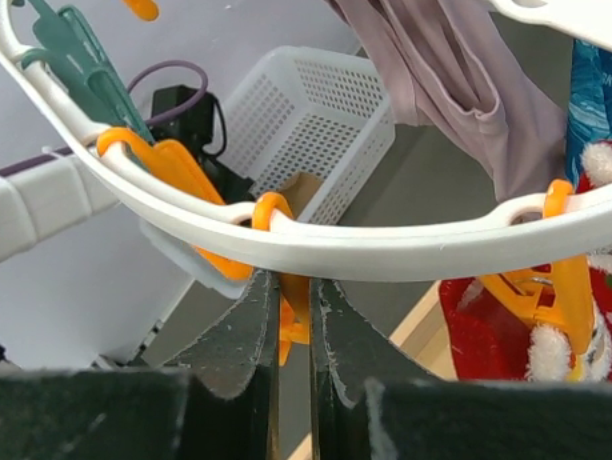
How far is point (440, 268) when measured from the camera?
0.377 feet

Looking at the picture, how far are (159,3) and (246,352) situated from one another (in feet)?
2.235

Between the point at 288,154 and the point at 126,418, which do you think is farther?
the point at 288,154

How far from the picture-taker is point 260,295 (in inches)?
4.44

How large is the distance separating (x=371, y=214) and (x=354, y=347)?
60.4 centimetres

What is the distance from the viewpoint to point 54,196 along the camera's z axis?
40.1 centimetres

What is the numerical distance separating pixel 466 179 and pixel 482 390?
0.642 meters

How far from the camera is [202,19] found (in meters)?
0.710

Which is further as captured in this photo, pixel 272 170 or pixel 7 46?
pixel 272 170

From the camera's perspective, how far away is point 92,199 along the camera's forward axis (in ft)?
1.408

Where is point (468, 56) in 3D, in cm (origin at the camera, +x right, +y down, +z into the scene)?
(12.0, -12.7, 37.4)

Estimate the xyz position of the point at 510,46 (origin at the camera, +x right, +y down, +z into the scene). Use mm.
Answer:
(290, -262, 722)

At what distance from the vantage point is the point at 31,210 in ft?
1.266

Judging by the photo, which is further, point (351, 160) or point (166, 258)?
point (166, 258)

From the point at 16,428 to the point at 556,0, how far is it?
14.6 cm

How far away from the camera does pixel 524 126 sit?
413 mm

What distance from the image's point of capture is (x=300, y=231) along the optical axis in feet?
0.392
